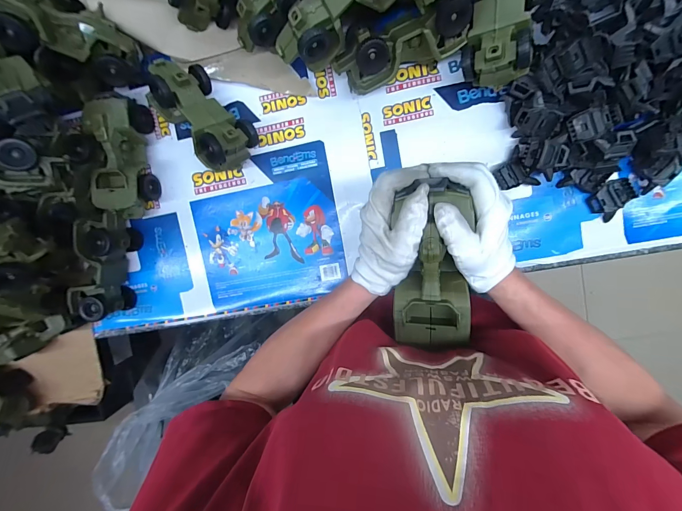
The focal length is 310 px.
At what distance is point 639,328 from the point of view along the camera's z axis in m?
1.066

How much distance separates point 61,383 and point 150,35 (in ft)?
2.175

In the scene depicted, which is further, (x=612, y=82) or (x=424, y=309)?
(x=612, y=82)

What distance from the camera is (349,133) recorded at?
0.516 metres

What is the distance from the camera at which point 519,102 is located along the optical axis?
1.519 ft

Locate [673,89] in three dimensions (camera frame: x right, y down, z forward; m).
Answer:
(0.423, -0.211, 0.399)

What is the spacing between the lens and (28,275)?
455mm

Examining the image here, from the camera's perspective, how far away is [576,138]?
0.452m

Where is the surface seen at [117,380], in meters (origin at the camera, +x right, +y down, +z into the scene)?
(-0.823, 0.459, 1.156)

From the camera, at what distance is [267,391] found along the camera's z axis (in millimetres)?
332

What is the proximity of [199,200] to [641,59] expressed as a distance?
26.29 inches

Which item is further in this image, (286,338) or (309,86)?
(309,86)

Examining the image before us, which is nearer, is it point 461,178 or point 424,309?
point 461,178

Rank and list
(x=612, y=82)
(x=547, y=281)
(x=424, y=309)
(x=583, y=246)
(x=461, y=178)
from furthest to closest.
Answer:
(x=547, y=281)
(x=583, y=246)
(x=612, y=82)
(x=424, y=309)
(x=461, y=178)

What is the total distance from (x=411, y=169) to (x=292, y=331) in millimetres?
222

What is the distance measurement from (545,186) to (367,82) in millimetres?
317

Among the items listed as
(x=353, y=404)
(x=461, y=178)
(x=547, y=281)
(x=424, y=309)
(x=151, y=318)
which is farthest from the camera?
(x=547, y=281)

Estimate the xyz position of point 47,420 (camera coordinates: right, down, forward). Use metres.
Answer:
(-0.930, 0.524, 0.996)

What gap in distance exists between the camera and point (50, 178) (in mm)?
456

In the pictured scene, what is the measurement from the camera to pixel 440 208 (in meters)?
0.285

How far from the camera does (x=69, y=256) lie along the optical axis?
53.4cm

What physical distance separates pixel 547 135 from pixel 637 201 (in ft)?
0.590

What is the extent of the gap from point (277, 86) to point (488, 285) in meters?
0.454
